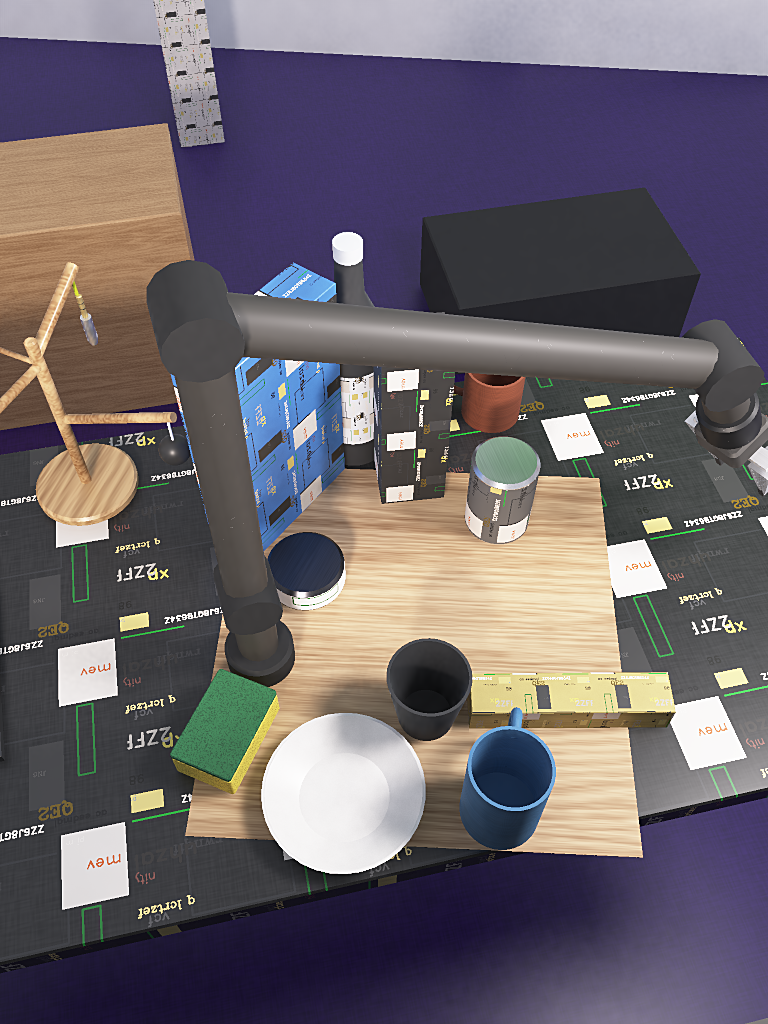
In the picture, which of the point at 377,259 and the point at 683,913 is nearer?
the point at 683,913

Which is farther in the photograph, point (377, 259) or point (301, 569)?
point (377, 259)

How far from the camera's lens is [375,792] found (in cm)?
89.8

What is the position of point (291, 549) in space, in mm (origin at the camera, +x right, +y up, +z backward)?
(-101, -41, -1027)

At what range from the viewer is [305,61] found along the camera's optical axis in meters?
3.39

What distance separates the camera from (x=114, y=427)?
234.2 cm

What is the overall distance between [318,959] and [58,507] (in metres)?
0.98

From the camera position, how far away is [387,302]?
2.62 m

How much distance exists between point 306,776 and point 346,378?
41.9 cm

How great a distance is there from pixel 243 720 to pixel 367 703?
0.13 m

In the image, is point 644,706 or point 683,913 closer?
point 644,706

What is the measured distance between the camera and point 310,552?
102.5 cm

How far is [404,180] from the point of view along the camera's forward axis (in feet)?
9.71

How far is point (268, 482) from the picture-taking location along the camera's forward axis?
99.5cm

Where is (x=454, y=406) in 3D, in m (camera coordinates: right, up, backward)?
(0.090, 0.135, -1.202)

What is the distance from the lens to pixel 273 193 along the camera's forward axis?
2.92 m

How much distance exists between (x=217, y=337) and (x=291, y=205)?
244.5 centimetres
